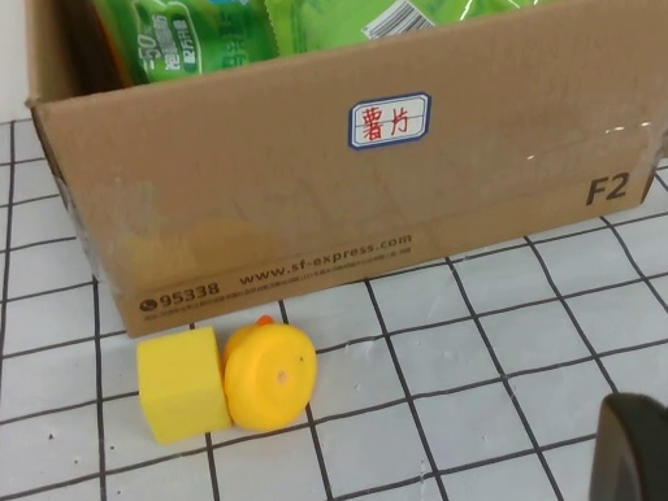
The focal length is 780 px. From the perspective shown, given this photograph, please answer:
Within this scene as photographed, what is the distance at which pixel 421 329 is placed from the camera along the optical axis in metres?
0.407

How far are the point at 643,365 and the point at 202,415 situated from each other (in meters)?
0.215

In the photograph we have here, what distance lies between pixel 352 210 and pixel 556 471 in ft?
0.500

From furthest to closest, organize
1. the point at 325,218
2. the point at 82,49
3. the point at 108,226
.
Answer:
the point at 82,49 > the point at 325,218 > the point at 108,226

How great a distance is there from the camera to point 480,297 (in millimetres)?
419

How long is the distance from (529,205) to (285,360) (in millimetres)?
163

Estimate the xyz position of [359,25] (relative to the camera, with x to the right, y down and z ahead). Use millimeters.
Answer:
(13, -117, 408)

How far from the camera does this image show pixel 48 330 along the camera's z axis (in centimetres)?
41.8

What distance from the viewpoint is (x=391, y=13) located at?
40.4 cm

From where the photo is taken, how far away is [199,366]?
0.352 meters

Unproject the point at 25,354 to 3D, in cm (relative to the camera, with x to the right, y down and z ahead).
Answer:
(-15.7, 5.4, 40.7)

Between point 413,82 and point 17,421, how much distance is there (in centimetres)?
24.5

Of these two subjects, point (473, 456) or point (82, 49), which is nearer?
point (473, 456)

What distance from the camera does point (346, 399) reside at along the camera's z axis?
38.0cm

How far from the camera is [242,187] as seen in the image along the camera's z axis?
0.350m

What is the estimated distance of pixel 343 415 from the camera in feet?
1.224

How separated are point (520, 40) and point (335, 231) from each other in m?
0.125

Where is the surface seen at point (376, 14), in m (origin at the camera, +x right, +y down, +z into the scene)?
(0.022, -0.122, 0.407)

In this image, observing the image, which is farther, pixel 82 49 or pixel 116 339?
pixel 82 49

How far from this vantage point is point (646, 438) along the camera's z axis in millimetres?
95

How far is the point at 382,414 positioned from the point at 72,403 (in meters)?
0.151

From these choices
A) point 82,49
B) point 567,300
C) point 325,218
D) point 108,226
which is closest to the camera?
point 108,226
